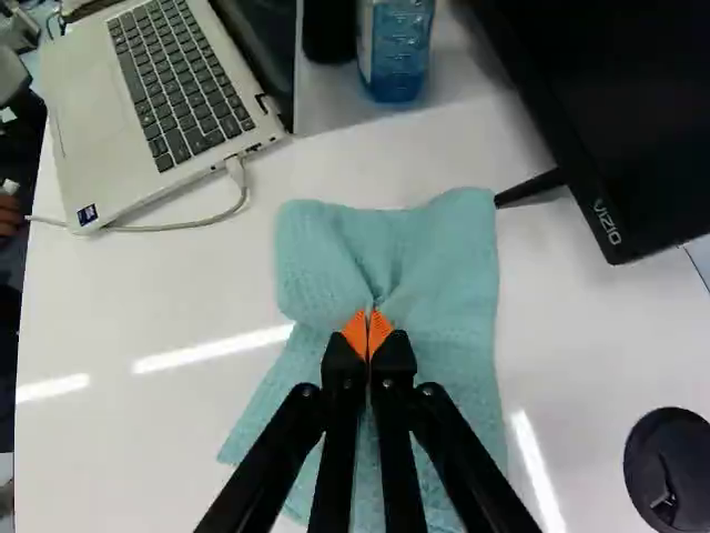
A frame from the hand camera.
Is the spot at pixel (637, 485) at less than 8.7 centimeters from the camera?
no
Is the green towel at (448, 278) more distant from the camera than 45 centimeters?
no
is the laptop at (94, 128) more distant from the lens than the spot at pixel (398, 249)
yes
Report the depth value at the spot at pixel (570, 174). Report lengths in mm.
Maybe 195 millimeters.
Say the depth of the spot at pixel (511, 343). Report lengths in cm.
Depth: 20.9 centimeters.
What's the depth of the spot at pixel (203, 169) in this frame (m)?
About 0.252 meters.
